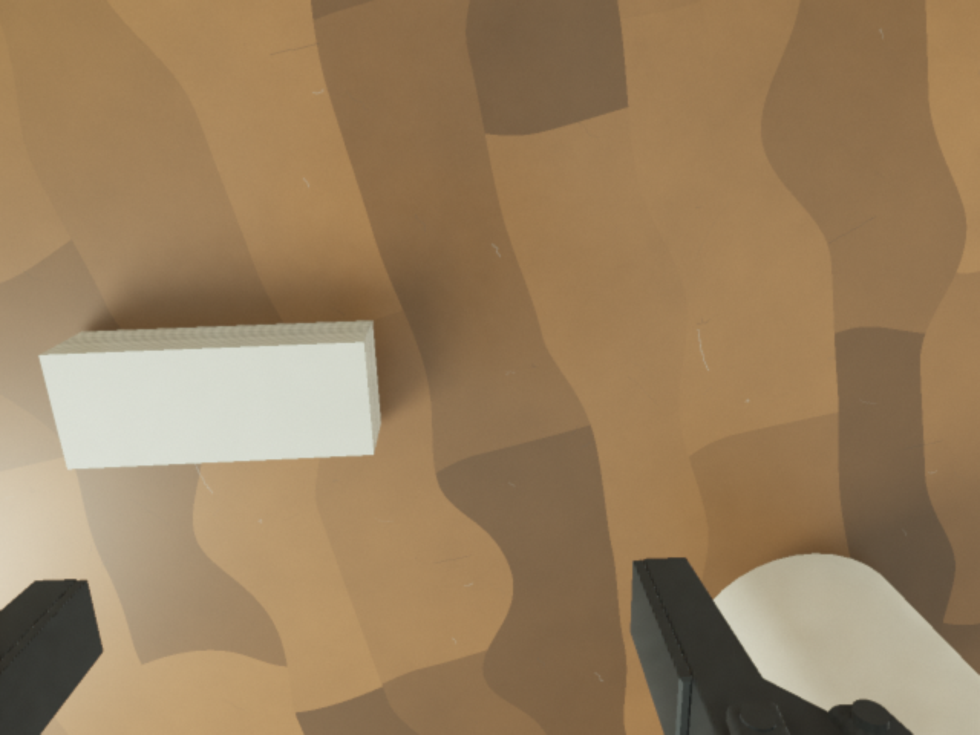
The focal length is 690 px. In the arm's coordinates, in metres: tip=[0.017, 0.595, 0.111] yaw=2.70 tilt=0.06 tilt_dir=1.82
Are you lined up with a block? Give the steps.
Block: pixel (215, 394)
Where the gripper would land: (398, 412)
Error right in the image ≈ -0.050 m
Error up in the image ≈ 0.019 m
Image right, in the arm's axes = (cos(yaw), sin(yaw)) = (cos(2.70), sin(2.70)) = (-0.904, 0.427)
Image up, in the arm's axes = (-sin(yaw), cos(yaw)) = (-0.427, -0.904)
Move = error right × image right + error up × image up = -0.050 × (-0.904, 0.427) + 0.019 × (-0.427, -0.904) = (0.037, -0.039) m
Target = tip + move = (0.017, 0.595) + (0.037, -0.039) = (0.054, 0.556) m
Distance to move = √(0.037² + (-0.039)²) = 0.054 m
Lined up (within 0.02 m)? 0.054 ≥ 0.02, so no
